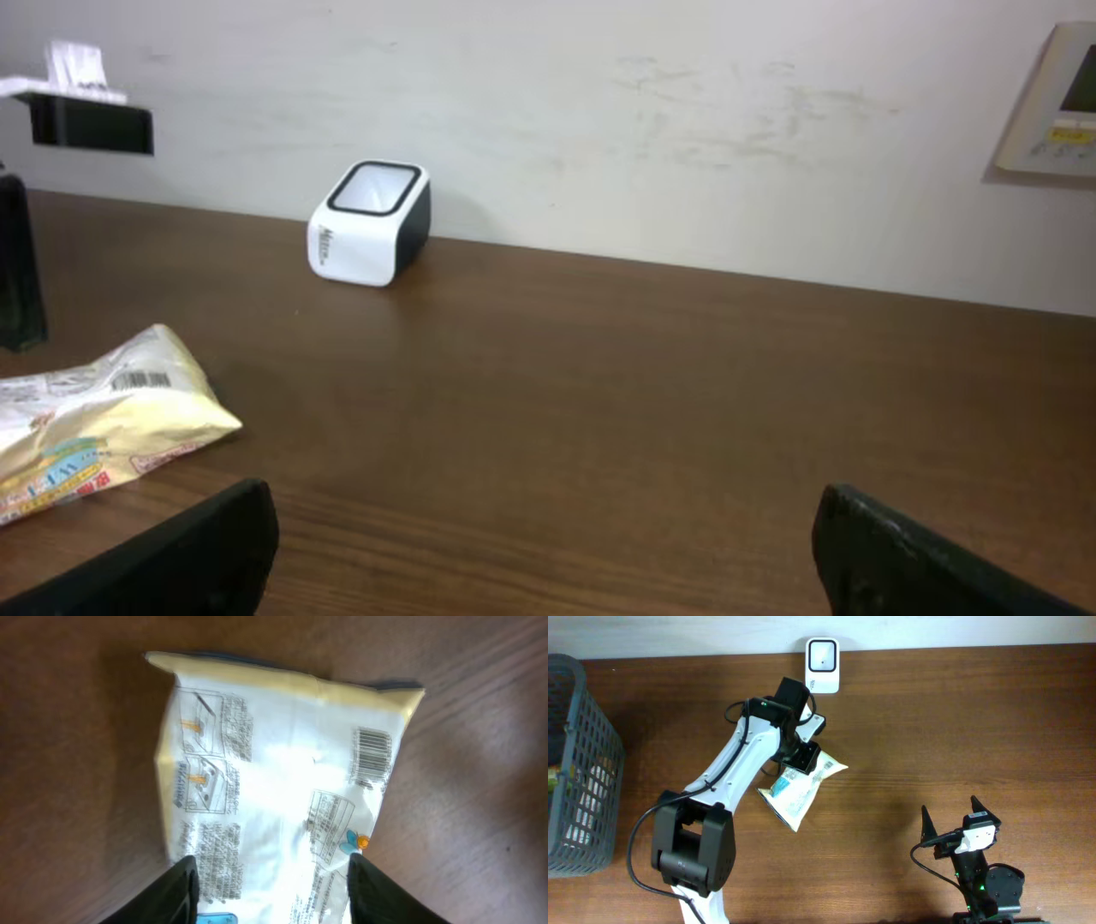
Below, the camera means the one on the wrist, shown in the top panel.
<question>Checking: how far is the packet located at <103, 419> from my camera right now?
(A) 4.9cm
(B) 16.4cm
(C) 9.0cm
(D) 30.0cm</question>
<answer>(D) 30.0cm</answer>
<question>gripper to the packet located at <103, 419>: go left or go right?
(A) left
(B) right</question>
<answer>(A) left</answer>
